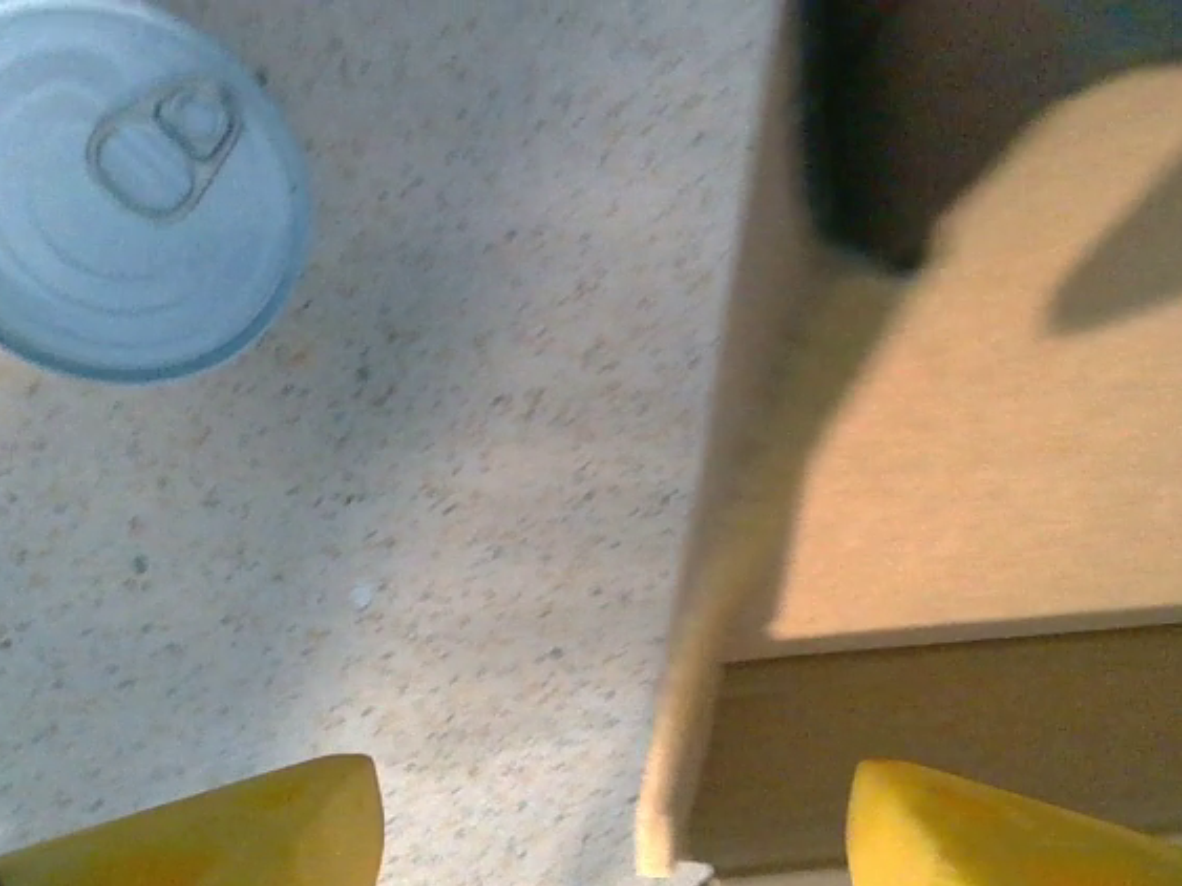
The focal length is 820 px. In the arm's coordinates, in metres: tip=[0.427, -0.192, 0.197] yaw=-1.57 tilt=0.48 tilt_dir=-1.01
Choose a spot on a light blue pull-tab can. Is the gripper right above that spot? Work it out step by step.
Light blue pull-tab can: pixel (110, 179)
Where the gripper would land: (383, 491)
Offset right in the image ≈ -0.058 m
Offset up in the image ≈ 0.082 m
Image right, in the arm's axes = (cos(yaw), sin(yaw)) = (cos(-1.57), sin(-1.57)) = (0.001, -1.000)
Image up, in the arm's axes = (-sin(yaw), cos(yaw)) = (1.000, 0.001)
Move = offset right * image right + offset up * image up = -0.058 * (0.001, -1.000) + 0.082 * (1.000, 0.001) = (0.082, 0.058) m
Goal = tip + move = (0.427, -0.192) + (0.082, 0.058) = (0.509, -0.134) m
Distance to move = sqrt(0.082^2 + 0.058^2) = 0.100 m
Lined up (within 0.02 m)? 0.100 >= 0.02, so no
